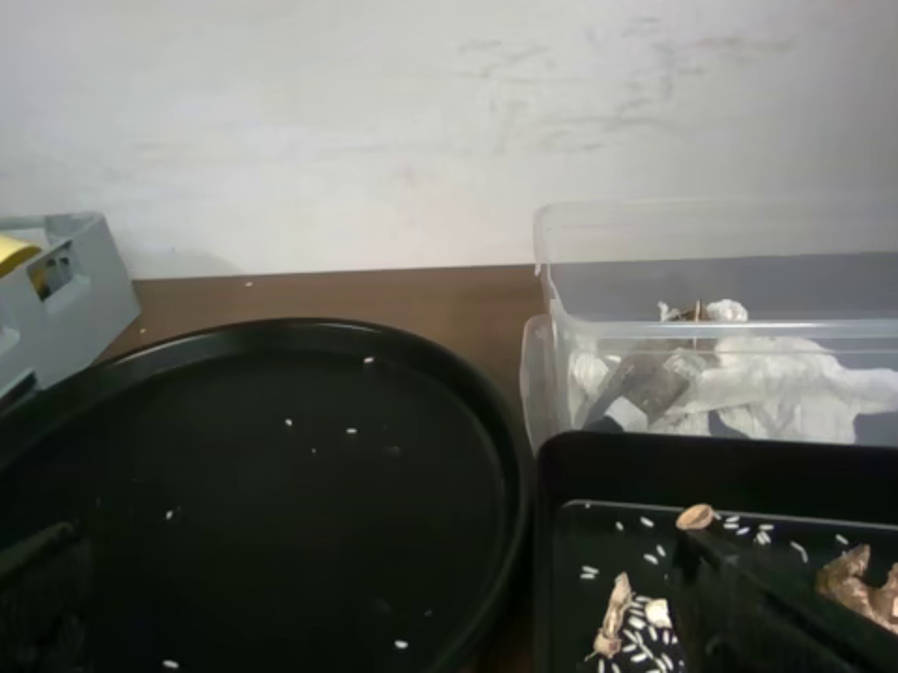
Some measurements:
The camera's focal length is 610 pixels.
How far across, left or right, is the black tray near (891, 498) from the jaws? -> Right by 24.2 cm
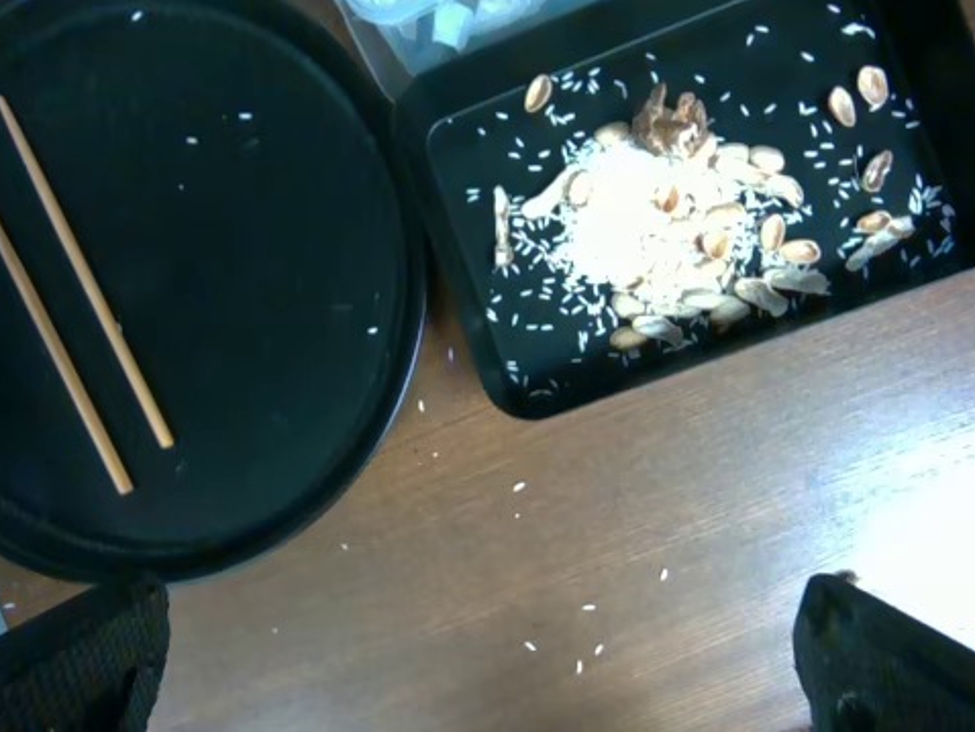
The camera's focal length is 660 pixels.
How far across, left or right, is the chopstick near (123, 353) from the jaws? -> Left by 21.6 cm
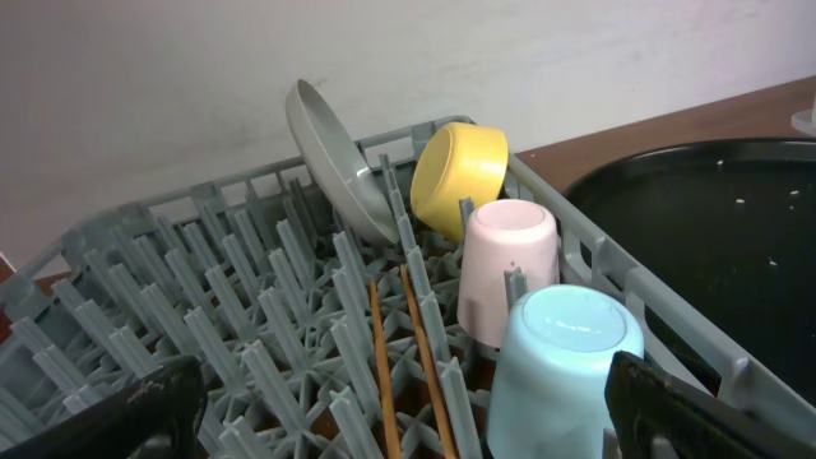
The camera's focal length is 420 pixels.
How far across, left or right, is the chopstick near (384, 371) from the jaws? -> Left by 1.7 cm
